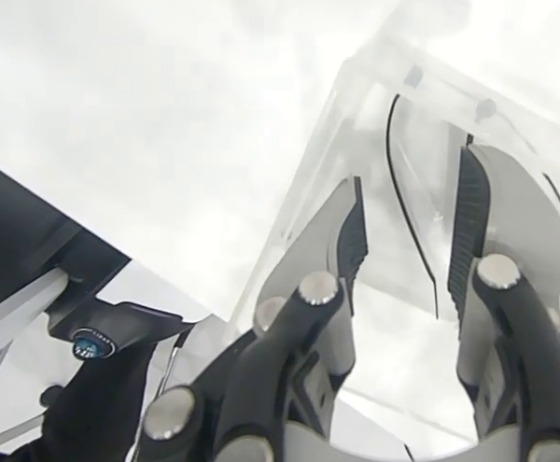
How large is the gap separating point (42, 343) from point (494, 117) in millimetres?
1620

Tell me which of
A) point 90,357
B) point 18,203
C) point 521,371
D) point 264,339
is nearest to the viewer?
point 521,371

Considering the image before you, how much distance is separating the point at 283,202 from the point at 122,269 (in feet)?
1.861

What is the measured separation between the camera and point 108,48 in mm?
145

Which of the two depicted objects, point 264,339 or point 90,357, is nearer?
point 264,339

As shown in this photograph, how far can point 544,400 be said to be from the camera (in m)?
0.058

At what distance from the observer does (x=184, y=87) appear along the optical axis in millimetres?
144

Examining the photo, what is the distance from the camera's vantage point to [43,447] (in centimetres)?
80.2

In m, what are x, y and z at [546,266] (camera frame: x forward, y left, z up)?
(0.076, -0.055, -0.008)

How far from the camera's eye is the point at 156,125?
156mm

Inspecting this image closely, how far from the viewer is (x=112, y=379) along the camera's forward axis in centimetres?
84.0

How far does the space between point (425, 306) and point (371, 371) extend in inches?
1.85

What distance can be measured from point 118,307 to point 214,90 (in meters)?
0.643

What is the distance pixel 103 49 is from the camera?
0.146 metres

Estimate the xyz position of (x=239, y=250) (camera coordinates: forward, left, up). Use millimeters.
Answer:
(176, 13, -7)

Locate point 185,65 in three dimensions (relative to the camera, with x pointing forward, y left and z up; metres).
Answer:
(0.139, 0.028, 0.053)

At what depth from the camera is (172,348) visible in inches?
50.59

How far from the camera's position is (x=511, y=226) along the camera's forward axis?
8.1 cm

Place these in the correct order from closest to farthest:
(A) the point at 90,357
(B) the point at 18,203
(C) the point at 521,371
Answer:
(C) the point at 521,371
(B) the point at 18,203
(A) the point at 90,357

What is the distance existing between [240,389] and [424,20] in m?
0.100

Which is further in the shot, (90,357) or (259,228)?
(90,357)

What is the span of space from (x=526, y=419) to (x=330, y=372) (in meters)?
0.039

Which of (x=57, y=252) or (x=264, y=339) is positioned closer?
(x=264, y=339)
